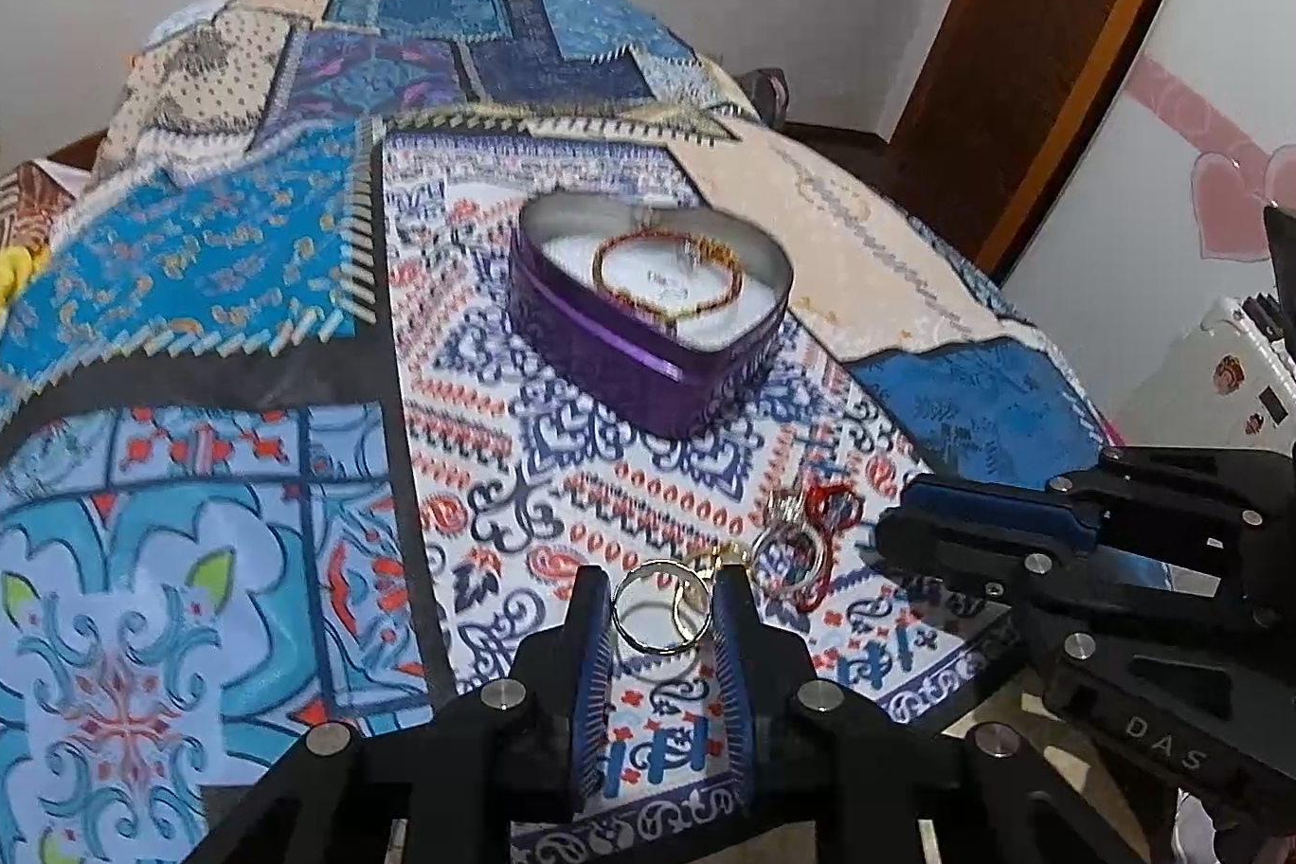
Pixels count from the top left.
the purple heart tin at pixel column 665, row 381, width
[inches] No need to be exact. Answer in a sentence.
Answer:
To grasp the purple heart tin at pixel column 665, row 381, the gripper must open about 3 in.
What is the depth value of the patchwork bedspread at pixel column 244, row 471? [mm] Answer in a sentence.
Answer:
Along the camera's viewing axis, the patchwork bedspread at pixel column 244, row 471 is 134 mm out.
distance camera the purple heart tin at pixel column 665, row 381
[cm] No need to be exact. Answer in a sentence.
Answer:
The z-distance from the camera to the purple heart tin at pixel column 665, row 381 is 16 cm.
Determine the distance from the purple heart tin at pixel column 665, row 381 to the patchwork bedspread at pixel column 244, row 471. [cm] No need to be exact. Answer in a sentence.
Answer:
The direct distance between the purple heart tin at pixel column 665, row 381 and the patchwork bedspread at pixel column 244, row 471 works out to 12 cm.
